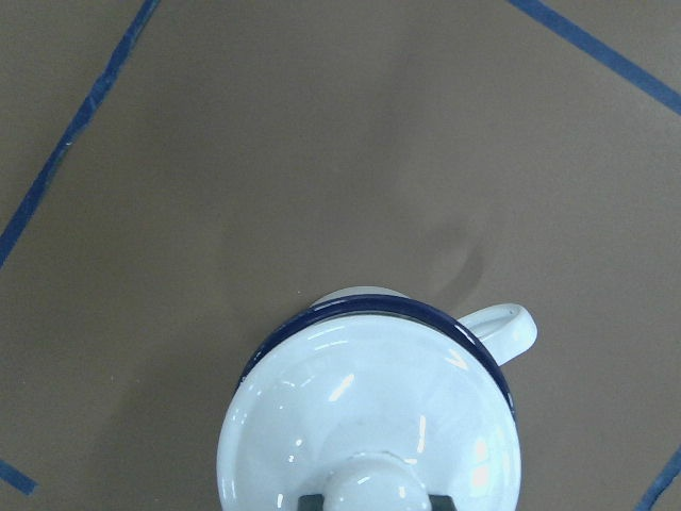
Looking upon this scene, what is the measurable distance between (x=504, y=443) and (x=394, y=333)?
5.3 centimetres

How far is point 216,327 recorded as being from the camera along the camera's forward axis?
11.11 inches

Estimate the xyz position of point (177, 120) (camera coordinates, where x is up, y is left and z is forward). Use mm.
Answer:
(78, 92, 279)

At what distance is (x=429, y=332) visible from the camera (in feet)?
0.539

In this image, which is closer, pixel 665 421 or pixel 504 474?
pixel 504 474

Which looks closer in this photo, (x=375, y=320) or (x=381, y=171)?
(x=375, y=320)

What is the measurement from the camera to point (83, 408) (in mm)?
286

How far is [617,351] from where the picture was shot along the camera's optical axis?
275mm

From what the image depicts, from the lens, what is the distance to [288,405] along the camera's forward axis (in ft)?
0.521

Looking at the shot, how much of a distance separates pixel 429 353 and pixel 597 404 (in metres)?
0.171

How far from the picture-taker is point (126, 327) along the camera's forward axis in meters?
0.284

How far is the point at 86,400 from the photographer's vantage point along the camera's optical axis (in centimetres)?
28.6

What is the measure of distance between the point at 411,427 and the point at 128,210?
206mm

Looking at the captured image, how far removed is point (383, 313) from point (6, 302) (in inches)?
9.35

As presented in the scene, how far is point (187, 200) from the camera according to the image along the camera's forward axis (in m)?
0.280

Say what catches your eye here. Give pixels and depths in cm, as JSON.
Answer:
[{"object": "white domed lid", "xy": [363, 414], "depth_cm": 15.7}]

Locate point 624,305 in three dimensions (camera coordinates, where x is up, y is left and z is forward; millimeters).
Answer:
(-26, -157, 274)
